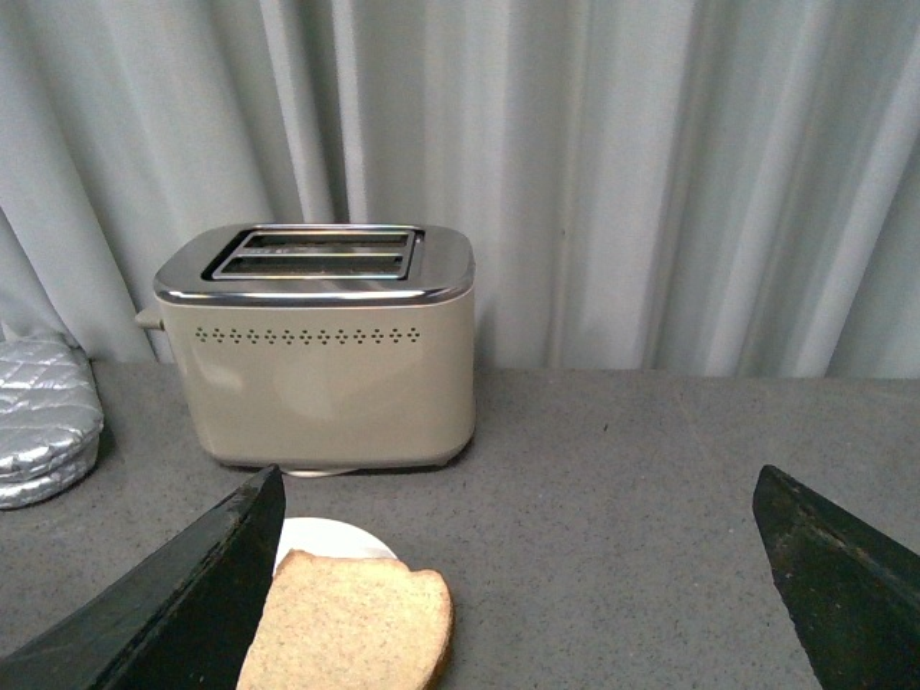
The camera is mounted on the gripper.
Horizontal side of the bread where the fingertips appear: right
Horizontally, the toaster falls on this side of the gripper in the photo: left
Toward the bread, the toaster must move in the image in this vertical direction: down.
